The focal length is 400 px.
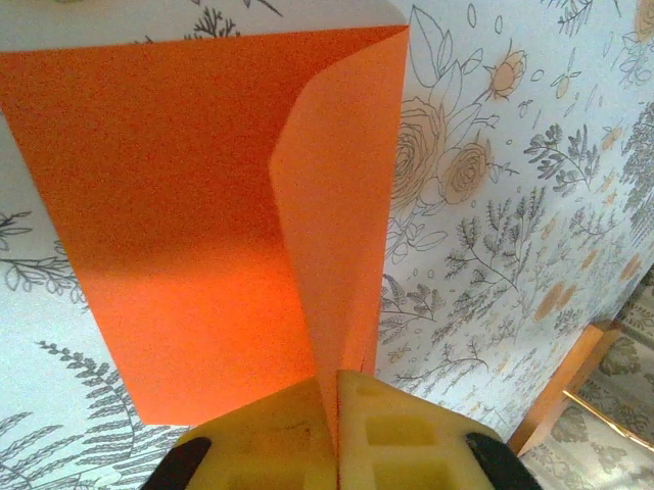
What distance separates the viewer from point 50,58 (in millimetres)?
68

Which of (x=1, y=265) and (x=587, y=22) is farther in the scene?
(x=587, y=22)

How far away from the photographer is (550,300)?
0.328 meters

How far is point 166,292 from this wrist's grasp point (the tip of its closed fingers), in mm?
49

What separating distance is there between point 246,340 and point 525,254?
19.5 cm

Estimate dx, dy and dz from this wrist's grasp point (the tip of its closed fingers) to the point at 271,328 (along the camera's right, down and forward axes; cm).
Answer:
(-1.9, -1.0, 2.5)

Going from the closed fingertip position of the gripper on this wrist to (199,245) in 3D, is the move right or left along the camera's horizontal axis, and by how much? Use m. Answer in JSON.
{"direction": "left", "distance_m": 0.034}

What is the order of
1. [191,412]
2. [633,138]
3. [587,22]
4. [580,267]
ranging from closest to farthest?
[191,412]
[587,22]
[633,138]
[580,267]

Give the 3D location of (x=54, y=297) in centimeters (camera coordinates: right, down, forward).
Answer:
(-6.1, 1.2, 8.8)

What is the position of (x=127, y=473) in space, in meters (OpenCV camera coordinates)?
(-0.066, 0.074, 0.128)

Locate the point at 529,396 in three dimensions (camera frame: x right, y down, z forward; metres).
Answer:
(0.239, 0.181, 0.473)

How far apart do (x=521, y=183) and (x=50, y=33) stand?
193mm

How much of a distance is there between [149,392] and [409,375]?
5.92 inches

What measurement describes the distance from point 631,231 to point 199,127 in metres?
0.438

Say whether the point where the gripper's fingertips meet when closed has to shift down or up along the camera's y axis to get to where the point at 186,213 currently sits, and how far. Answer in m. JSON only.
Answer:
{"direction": "up", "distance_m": 0.042}

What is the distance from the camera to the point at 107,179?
8.0 cm

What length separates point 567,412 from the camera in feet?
2.118

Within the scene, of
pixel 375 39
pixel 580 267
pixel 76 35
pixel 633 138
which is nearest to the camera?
pixel 76 35

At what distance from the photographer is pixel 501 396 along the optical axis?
38.6cm

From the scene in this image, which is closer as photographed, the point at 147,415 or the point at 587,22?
the point at 147,415

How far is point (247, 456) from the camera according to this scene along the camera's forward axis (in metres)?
0.059

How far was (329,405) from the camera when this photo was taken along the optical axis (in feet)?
0.240

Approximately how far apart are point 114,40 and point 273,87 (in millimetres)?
32

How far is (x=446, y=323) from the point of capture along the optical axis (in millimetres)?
223

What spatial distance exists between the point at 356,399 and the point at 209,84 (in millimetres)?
71

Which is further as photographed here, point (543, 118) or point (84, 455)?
point (543, 118)

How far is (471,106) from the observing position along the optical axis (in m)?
0.144
